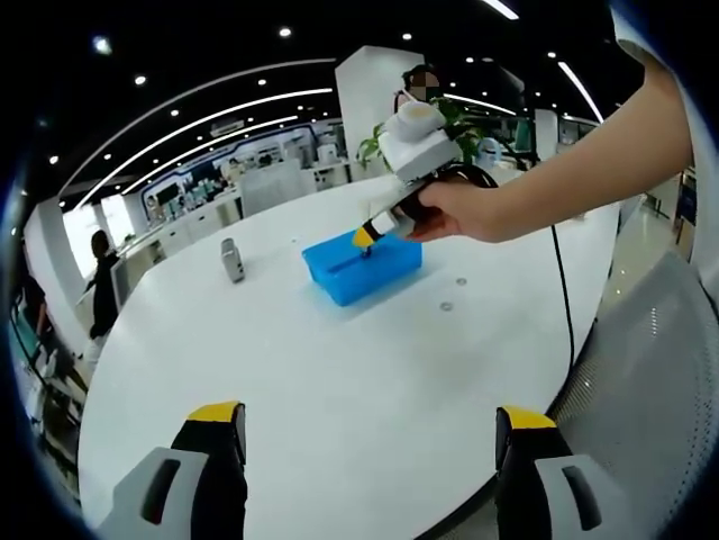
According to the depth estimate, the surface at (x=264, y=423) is 19.4 centimeters from the camera.
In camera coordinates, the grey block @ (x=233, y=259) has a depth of 41.2 centimeters.
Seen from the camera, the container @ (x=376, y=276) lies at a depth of 33.8 centimeters.
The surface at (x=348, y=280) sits 31.0 centimeters from the camera.
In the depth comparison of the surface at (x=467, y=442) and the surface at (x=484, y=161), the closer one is the surface at (x=467, y=442).
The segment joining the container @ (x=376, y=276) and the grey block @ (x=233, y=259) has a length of 29.7 centimeters.
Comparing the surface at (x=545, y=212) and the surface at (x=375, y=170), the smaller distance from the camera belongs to the surface at (x=545, y=212).
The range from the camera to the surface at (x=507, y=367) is 21.0 centimeters.
